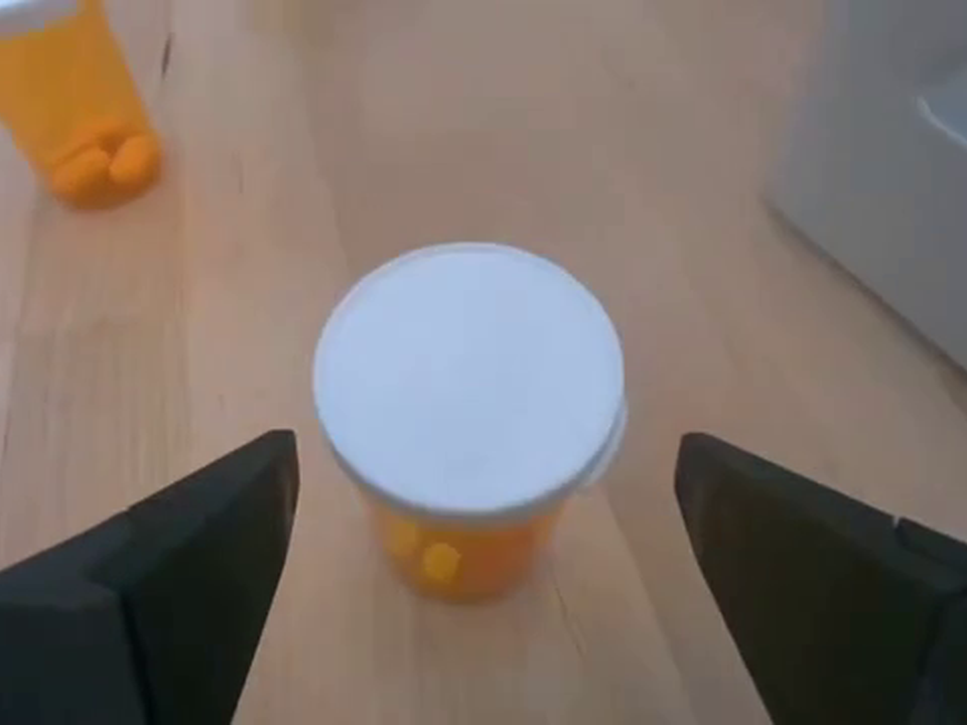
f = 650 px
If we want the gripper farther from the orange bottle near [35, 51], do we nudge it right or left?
right
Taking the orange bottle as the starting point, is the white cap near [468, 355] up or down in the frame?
down
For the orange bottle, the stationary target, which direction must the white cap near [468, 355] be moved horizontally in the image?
left
